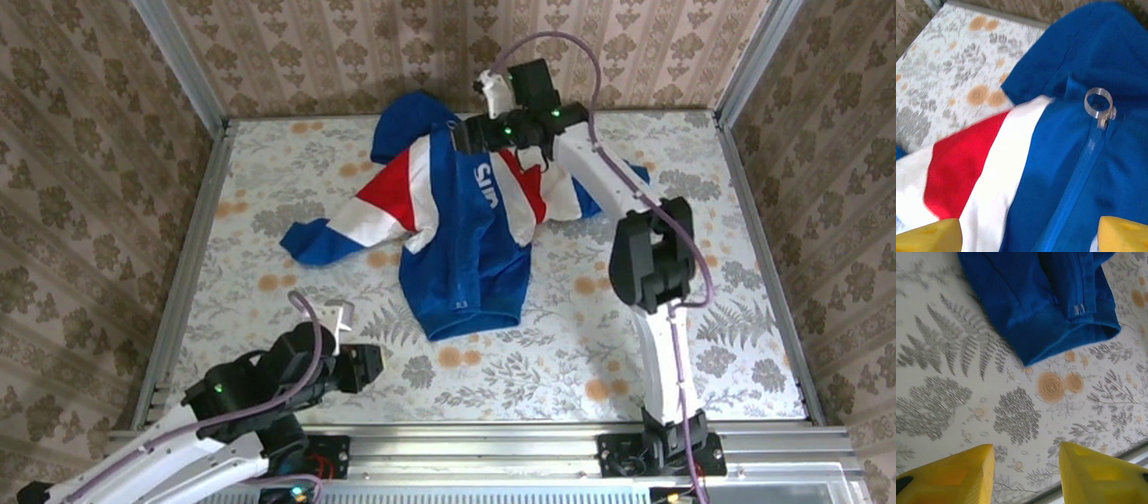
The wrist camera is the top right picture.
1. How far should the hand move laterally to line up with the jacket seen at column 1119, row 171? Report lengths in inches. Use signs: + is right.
2.7
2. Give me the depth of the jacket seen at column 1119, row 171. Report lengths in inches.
6.7
